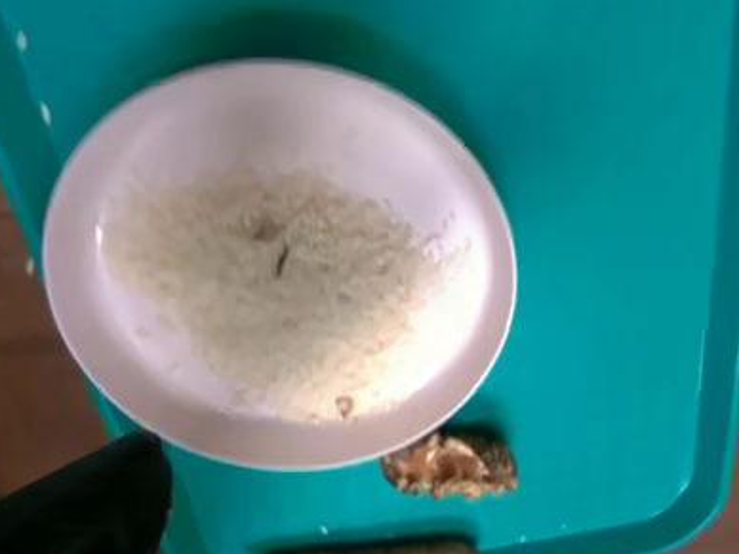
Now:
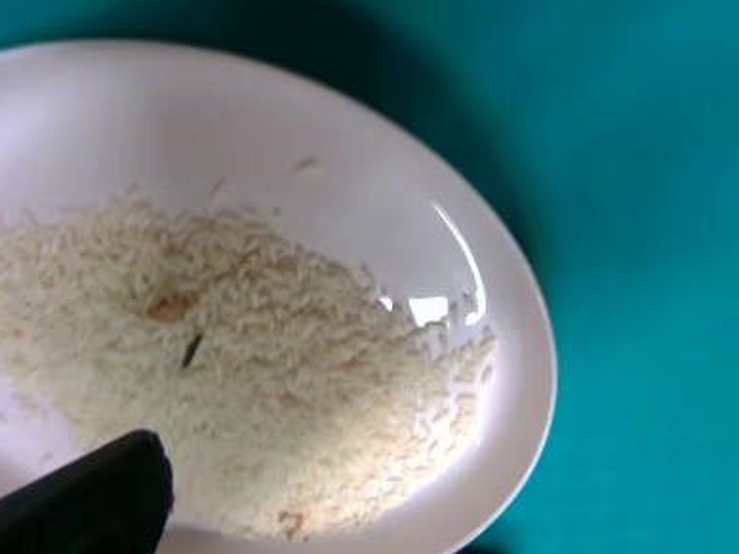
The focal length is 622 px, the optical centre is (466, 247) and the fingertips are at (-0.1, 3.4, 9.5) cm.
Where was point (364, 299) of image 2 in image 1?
[389, 222]
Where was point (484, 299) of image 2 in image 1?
[465, 216]
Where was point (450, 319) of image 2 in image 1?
[444, 232]
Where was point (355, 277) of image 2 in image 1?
[382, 207]
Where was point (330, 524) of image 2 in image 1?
[373, 406]
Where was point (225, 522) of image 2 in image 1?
[299, 410]
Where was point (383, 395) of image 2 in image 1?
[404, 293]
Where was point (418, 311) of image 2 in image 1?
[423, 228]
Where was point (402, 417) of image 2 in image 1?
[418, 312]
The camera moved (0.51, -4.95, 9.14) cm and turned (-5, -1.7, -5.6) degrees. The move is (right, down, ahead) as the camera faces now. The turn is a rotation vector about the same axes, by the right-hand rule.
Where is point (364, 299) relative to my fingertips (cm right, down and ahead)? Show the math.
In image 1: (389, 222)
Lens distortion: small
Corrected for the turn = (389, 222) rotated by (5, 1.7, 5.6) degrees = (413, 161)
Disparity in y = 161 - 299 = -138 px
Pixels from centre = 161 - 247 = -86 px
Depth = (focal length * move down - pixels from centre * move ahead) / disparity = (622 * (-4.95) - (-86) * 9.14) / (-138) = (-3078.9 - (-786.04)) / (-138) = -2292.86 / (-138) = 16.6 cm
Right of the camera = (x - centre x) * depth / focal length = (364 - 466) * 16.6 / 622 = -2.7 cm
Down from the camera = (y - centre y) * depth / focal length = (299 - 247) * 16.6 / 622 = 1.4 cm
From the fingertips = (right, down, depth) - fingertips = (-2.7, 1.4, 16.6) - (-0.1, 3.4, 9.5) = (-2.6, -2.0, 7.1) cm
Between the fingers? no
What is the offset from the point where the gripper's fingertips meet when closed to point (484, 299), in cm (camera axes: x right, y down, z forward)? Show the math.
In image 1: (465, 216)
Lens distortion: small
Corrected for the turn = (465, 216) rotated by (5, 1.7, 5.6) degrees = (489, 162)
Disparity in y = 162 - 299 = -137 px
Pixels from centre = 162 - 247 = -85 px
Depth = (focal length * move down - pixels from centre * move ahead) / disparity = (622 * (-4.95) - (-85) * 9.14) / (-137) = (-3078.9 - (-776.9)) / (-137) = -2302 / (-137) = 16.8 cm
Right of the camera = (x - centre x) * depth / focal length = (484 - 466) * 16.8 / 622 = 0.5 cm
Down from the camera = (y - centre y) * depth / focal length = (299 - 247) * 16.8 / 622 = 1.4 cm
From the fingertips = (right, down, depth) - fingertips = (0.5, 1.4, 16.8) - (-0.1, 3.4, 9.5) = (0.6, -2.0, 7.3) cm
Between the fingers? no
